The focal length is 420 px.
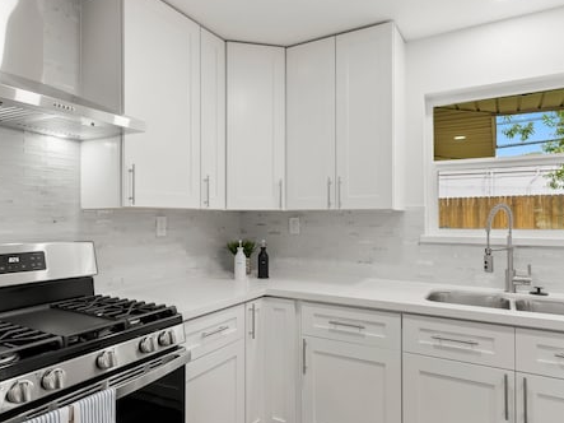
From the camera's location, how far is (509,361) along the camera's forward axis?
1791 mm

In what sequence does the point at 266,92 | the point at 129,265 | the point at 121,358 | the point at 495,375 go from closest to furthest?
the point at 121,358
the point at 495,375
the point at 129,265
the point at 266,92

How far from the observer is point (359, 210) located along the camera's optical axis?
8.82 feet

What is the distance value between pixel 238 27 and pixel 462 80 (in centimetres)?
135

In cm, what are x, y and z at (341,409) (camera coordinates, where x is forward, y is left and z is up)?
(216, -31, -102)

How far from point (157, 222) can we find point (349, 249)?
1.25 m

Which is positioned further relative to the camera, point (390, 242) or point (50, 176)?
point (390, 242)

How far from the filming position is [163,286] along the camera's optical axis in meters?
2.38

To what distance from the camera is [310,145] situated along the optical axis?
2586mm

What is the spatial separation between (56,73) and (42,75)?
204mm

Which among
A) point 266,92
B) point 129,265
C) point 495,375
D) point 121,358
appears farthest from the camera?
point 266,92

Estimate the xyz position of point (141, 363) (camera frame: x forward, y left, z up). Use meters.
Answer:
(1.49, 0.51, -0.55)

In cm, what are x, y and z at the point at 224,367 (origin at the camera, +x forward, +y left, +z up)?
(204, 28, -77)

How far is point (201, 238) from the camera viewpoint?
280 centimetres

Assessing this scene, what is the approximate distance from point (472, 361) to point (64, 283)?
1840mm

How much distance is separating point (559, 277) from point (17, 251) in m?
2.62

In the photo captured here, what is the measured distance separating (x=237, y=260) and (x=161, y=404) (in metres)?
1.22

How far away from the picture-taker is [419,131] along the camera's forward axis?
8.56ft

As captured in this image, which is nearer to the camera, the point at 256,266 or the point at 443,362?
the point at 443,362

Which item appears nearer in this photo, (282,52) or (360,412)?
(360,412)

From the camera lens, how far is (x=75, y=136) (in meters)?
1.94

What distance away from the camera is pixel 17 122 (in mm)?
1672

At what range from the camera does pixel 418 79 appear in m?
2.61
